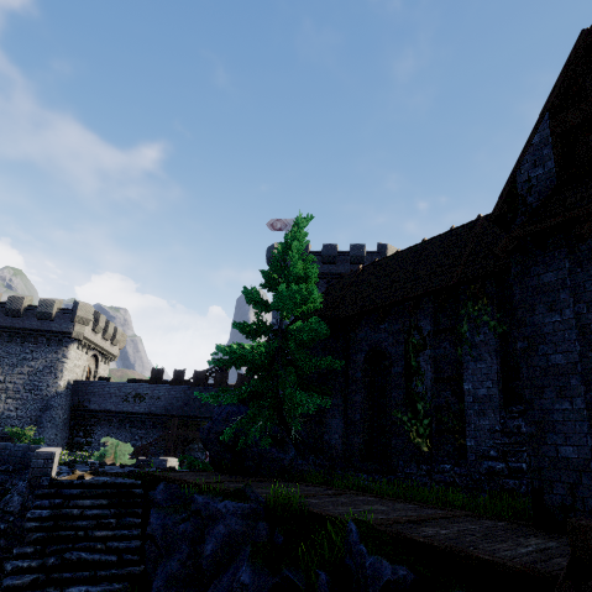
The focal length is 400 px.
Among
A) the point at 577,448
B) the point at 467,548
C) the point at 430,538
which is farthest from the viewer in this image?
the point at 577,448

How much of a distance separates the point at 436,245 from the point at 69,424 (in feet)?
117

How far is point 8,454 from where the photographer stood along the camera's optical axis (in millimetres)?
12254

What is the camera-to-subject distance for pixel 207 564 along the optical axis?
5698mm

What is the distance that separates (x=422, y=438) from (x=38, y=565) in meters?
9.33

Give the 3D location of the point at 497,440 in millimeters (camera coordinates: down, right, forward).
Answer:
(3654, 5064, 9366)

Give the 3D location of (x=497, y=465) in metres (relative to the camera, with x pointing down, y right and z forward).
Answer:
(4.17, 4.94, 9.09)

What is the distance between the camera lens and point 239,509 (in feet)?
19.2

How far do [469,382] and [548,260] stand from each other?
465cm

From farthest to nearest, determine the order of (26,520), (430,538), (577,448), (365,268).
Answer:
(365,268) → (26,520) → (577,448) → (430,538)

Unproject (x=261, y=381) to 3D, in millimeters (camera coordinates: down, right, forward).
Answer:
(2989, -1173, 13500)

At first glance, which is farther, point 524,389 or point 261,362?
point 261,362

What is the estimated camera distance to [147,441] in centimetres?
3164

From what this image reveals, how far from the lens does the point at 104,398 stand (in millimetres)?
35801

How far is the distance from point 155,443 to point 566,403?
108 feet

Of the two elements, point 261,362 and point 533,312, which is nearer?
point 533,312

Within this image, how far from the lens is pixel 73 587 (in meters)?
6.99

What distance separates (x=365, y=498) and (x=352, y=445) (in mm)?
5217

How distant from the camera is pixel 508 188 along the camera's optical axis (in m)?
8.04

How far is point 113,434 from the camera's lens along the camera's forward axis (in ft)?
115

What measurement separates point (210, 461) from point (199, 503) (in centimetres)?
855

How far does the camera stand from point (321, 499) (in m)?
7.86

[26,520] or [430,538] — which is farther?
[26,520]
